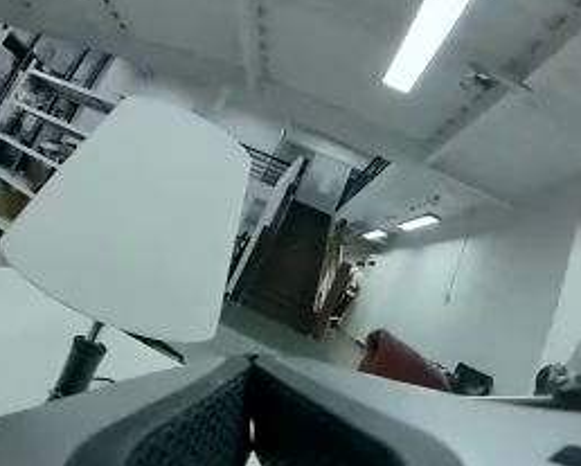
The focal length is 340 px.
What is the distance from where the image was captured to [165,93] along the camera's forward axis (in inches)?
189.65

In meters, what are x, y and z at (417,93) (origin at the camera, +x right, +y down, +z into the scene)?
(1.161, -1.218, 2.822)

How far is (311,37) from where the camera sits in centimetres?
264.3

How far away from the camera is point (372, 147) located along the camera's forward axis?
361.3cm

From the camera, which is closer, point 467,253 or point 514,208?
point 514,208

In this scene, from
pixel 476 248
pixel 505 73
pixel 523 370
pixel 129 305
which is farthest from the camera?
pixel 476 248

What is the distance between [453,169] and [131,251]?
4.014m

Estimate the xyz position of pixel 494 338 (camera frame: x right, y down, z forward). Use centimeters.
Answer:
(200.1, 106.2, 312.5)

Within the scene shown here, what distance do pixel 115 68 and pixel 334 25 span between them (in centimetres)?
427.6

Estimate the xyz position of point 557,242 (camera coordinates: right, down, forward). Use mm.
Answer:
(2462, 138, 2793)

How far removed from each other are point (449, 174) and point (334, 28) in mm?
2133

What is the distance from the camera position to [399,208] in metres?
5.129

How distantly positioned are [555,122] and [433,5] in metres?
1.632

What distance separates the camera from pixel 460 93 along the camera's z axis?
2.569 metres

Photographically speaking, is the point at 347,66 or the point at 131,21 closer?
the point at 347,66

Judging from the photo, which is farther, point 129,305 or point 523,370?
point 523,370

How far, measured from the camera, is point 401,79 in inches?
82.26

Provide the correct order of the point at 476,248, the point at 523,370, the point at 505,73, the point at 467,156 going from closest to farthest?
1. the point at 505,73
2. the point at 523,370
3. the point at 467,156
4. the point at 476,248

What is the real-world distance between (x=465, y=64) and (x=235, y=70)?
2.447m

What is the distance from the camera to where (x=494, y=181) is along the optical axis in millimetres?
3490

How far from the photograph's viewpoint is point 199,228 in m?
0.270

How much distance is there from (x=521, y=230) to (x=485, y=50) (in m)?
2.126

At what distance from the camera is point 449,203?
467.4cm
